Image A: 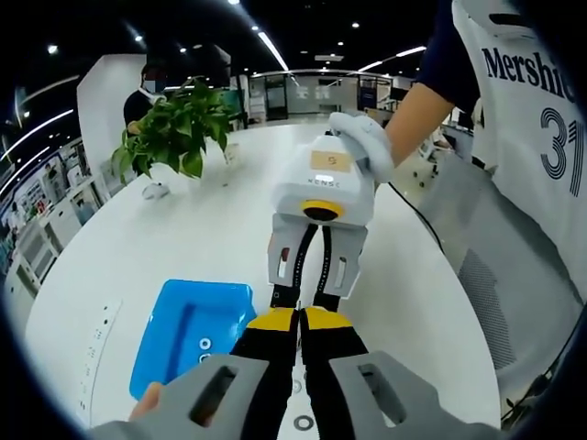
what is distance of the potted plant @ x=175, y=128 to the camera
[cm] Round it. 34
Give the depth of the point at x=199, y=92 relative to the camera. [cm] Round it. 41
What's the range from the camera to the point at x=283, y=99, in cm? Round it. 558
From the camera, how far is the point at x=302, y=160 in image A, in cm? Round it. 12
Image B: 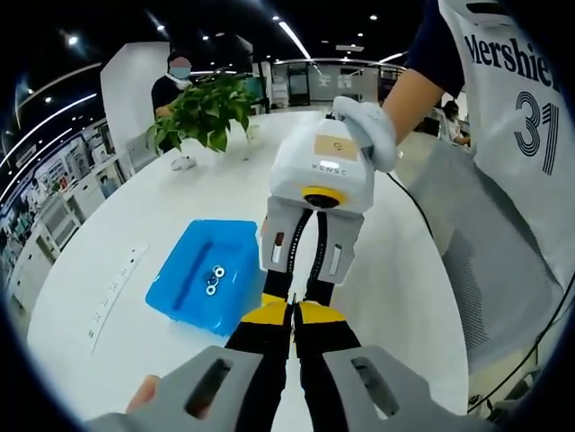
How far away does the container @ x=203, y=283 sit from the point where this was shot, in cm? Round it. 26
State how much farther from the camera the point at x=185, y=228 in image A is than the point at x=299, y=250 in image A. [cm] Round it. 21
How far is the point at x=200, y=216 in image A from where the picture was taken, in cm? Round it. 42
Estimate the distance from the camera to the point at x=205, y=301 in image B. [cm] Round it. 23
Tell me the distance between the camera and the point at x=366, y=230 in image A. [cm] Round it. 16
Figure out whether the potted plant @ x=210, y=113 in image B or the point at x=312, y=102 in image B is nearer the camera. potted plant @ x=210, y=113 in image B
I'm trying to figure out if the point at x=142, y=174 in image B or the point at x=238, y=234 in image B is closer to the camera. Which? point at x=238, y=234 in image B
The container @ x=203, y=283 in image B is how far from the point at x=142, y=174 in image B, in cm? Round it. 85
